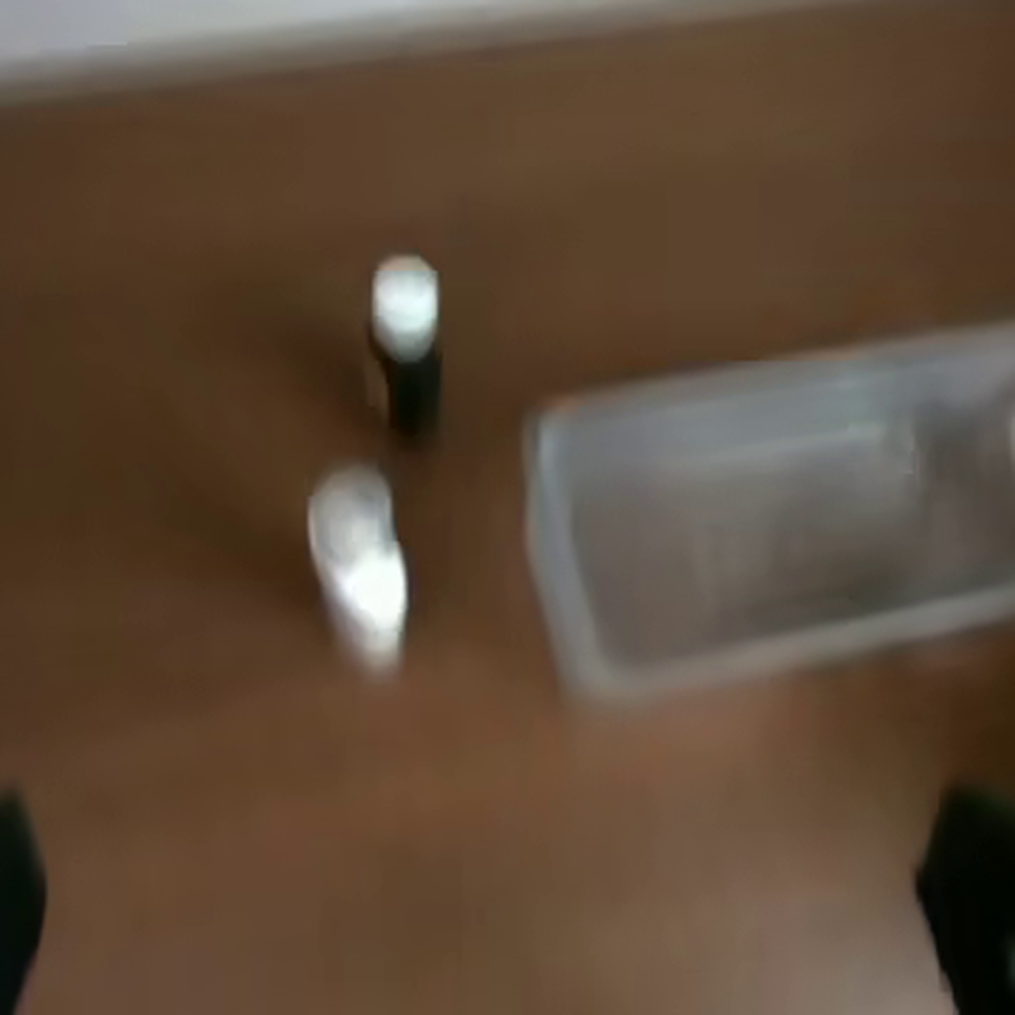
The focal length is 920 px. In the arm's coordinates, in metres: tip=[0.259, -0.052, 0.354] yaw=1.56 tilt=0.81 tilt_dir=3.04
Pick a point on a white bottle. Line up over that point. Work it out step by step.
White bottle: at (359, 562)
Going straight down, the gripper lands at: (408, 839)
Gap right in the image ≈ -0.026 m
Gap up in the image ≈ 0.107 m
Image right, in the arm's axes = (cos(yaw), sin(yaw)) = (cos(1.56), sin(1.56)) = (0.011, 1.000)
Image up, in the arm's axes = (-sin(yaw), cos(yaw)) = (-1.000, 0.011)
Move = gap right * image right + gap up * image up = -0.026 * (0.011, 1.000) + 0.107 * (-1.000, 0.011) = (-0.107, -0.025) m
New position = tip + move = (0.259, -0.052) + (-0.107, -0.025) = (0.152, -0.077) m
Length of the move = sqrt((-0.107)^2 + (-0.025)^2) = 0.110 m
Already lined up (within 0.02 m)? 0.110 >= 0.02, so no
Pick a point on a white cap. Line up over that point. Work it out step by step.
White cap: at (404, 277)
Going straight down, the gripper lands at: (408, 839)
Gap right in the image ≈ -0.015 m
Gap up in the image ≈ 0.239 m
Image right, in the arm's axes = (cos(yaw), sin(yaw)) = (cos(1.56), sin(1.56)) = (0.011, 1.000)
Image up, in the arm's axes = (-sin(yaw), cos(yaw)) = (-1.000, 0.011)
Move = gap right * image right + gap up * image up = -0.015 * (0.011, 1.000) + 0.239 * (-1.000, 0.011) = (-0.239, -0.012) m
New position = tip + move = (0.259, -0.052) + (-0.239, -0.012) = (0.020, -0.064) m
Length of the move = sqrt((-0.239)^2 + (-0.012)^2) = 0.239 m
Already lined up (within 0.02 m)? 0.239 >= 0.02, so no
